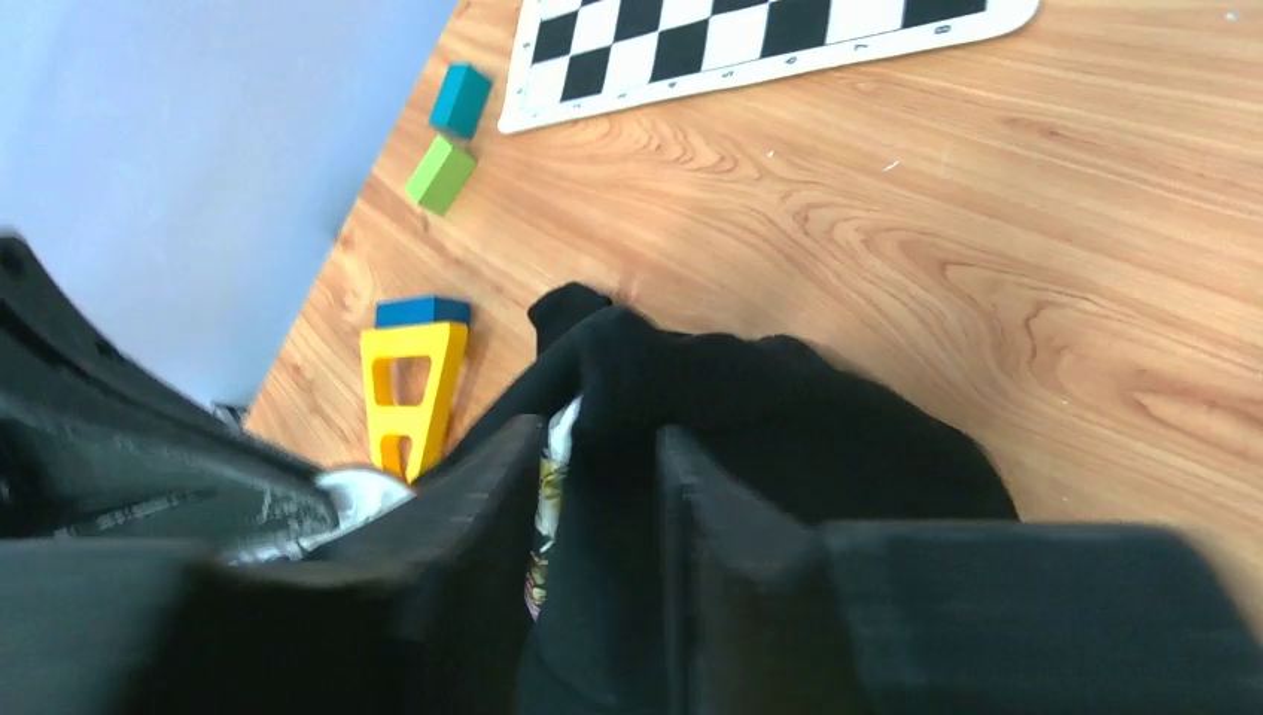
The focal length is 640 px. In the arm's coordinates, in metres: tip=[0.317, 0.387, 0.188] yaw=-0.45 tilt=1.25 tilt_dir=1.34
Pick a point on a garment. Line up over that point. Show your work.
Garment: at (822, 440)
Spot straight below the gripper: (825, 492)
Error right in the image ~ 0.017 m
Error up in the image ~ 0.014 m
Image right, in the arm's axes = (cos(yaw), sin(yaw)) = (cos(-0.45), sin(-0.45)) = (0.900, -0.435)
Image up, in the arm's axes = (-sin(yaw), cos(yaw)) = (0.435, 0.900)
Move = error right * image right + error up * image up = 0.017 * (0.900, -0.435) + 0.014 * (0.435, 0.900) = (0.021, 0.005) m
New position = tip + move = (0.317, 0.387) + (0.021, 0.005) = (0.338, 0.392) m
Distance to move = sqrt(0.021**2 + 0.005**2) = 0.022 m
Lined up before the move (within 0.02 m)? 0.022 >= 0.02, so no
